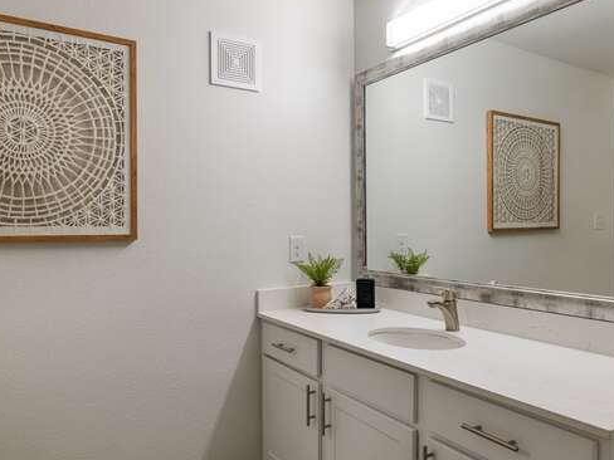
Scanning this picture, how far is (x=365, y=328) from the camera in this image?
6.10ft

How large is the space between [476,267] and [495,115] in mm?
569

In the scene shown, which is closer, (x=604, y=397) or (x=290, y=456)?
(x=604, y=397)

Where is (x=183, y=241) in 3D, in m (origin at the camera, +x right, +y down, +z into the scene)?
(-0.50, 0.05, 2.03)

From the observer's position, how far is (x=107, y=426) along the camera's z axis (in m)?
1.88

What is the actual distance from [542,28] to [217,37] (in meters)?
1.25

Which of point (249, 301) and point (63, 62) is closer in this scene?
point (63, 62)

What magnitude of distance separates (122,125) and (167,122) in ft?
0.59

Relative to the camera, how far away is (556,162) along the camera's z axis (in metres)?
1.63

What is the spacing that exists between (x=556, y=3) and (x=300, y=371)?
61.1 inches

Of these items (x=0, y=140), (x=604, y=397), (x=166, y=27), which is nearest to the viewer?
(x=604, y=397)

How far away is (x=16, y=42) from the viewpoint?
1.70m

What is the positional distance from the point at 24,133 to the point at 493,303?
174 centimetres

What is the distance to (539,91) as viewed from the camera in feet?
5.56

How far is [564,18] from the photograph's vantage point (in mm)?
1582

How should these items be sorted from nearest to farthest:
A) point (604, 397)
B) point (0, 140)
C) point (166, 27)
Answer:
1. point (604, 397)
2. point (0, 140)
3. point (166, 27)

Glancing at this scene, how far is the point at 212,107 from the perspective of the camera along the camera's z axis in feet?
6.83

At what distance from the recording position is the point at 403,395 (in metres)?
1.42

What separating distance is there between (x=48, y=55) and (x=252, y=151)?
83 cm

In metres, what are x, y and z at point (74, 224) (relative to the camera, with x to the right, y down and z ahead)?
(-0.83, -0.02, 1.79)

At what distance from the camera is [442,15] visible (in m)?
1.94

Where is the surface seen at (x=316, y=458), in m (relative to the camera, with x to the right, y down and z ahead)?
(0.03, 0.83, 1.82)

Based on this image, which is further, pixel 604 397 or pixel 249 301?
pixel 249 301
